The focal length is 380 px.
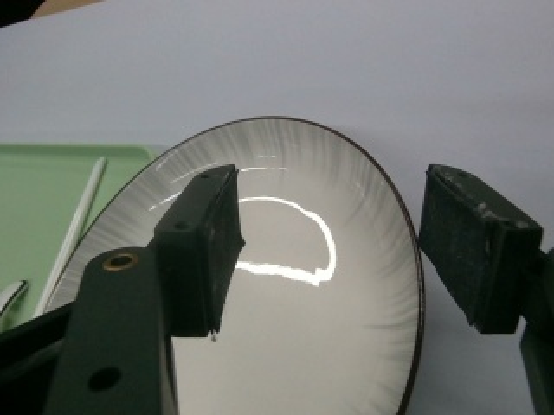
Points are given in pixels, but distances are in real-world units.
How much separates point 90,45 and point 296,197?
37.6 centimetres

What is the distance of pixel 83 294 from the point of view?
6.8 cm

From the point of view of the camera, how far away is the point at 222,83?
0.28 m

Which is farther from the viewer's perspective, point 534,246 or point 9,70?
point 9,70

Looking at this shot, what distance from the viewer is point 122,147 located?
27.7cm

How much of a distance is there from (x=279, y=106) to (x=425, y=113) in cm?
9.1

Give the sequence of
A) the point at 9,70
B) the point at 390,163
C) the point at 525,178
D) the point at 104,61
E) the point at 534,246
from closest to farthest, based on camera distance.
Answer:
1. the point at 534,246
2. the point at 525,178
3. the point at 390,163
4. the point at 104,61
5. the point at 9,70

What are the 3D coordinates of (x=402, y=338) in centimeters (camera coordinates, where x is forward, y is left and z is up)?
(12.2, -4.2, -4.3)

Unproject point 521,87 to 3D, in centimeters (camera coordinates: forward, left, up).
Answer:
(16.1, -11.2, 5.5)

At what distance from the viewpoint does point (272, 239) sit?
0.606ft

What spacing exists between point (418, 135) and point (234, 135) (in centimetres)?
9.2

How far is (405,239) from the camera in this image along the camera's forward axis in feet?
0.41

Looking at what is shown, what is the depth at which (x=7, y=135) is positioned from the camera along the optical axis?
0.42m

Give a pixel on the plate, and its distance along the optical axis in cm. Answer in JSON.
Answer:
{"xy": [309, 286], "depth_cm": 16.4}

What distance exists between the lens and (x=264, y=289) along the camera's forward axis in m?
0.17

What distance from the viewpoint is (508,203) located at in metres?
0.08

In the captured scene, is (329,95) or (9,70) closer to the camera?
(329,95)

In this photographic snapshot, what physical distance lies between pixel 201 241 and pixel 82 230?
0.728 feet
